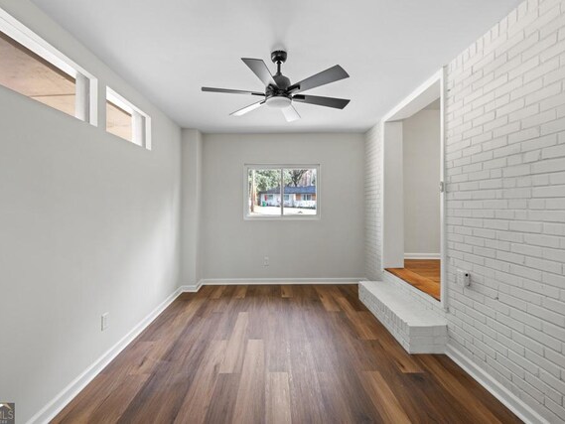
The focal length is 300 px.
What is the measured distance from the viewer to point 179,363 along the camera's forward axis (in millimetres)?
2466

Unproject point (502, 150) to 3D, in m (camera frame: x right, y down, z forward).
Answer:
(1.49, -0.42, 2.10)

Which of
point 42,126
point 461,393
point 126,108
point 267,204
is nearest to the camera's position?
point 42,126

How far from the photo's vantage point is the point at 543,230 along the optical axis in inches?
70.9

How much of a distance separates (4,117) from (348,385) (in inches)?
107

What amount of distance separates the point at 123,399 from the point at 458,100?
11.4 ft

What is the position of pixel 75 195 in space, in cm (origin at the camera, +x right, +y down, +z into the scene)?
(-148, -12, 207)

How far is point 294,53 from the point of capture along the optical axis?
2.40m

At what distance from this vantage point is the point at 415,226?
201 inches

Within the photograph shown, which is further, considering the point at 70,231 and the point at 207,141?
the point at 207,141

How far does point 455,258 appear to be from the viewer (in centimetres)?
262

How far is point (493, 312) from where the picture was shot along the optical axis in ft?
7.18

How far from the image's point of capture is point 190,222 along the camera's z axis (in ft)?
15.2

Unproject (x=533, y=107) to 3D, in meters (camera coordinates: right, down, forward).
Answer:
(1.51, -0.63, 1.87)

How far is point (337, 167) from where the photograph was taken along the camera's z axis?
511cm

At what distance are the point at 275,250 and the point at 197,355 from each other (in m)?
2.63

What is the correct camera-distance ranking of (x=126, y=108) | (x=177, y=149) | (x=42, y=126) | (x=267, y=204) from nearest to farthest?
1. (x=42, y=126)
2. (x=126, y=108)
3. (x=177, y=149)
4. (x=267, y=204)

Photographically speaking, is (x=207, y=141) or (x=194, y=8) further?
(x=207, y=141)

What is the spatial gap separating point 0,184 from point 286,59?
82.2 inches

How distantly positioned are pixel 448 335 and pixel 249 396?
1830 millimetres

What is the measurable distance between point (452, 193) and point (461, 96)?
806 millimetres

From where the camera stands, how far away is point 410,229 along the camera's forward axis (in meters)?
5.11

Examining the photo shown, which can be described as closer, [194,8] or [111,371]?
[194,8]
